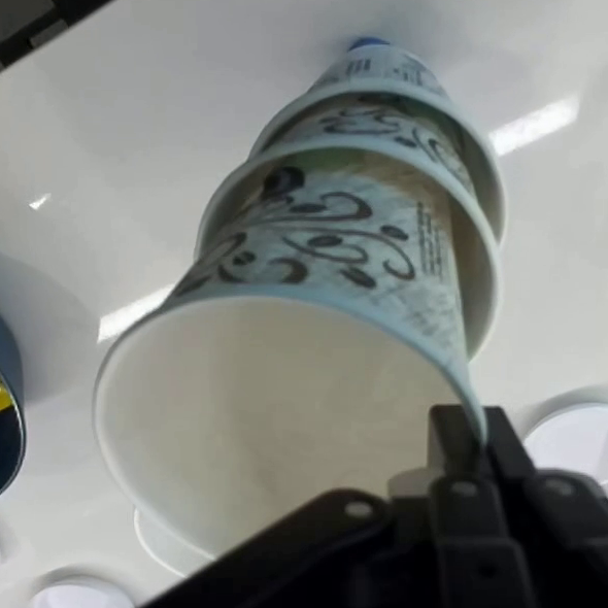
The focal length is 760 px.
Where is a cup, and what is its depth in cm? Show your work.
Position in the image: (214, 444)
Opposite edges: (95, 415), (456, 281)
Span in the image = sqrt((456 - 95)^2 + (415 - 281)^2) = 385 px
True span: about 9.0 cm
Depth = focal length * true span / span in the image = 760 * 9.0 / 385 = 17.8 cm
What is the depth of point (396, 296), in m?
0.159
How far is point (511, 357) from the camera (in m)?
0.474
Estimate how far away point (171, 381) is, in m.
0.179
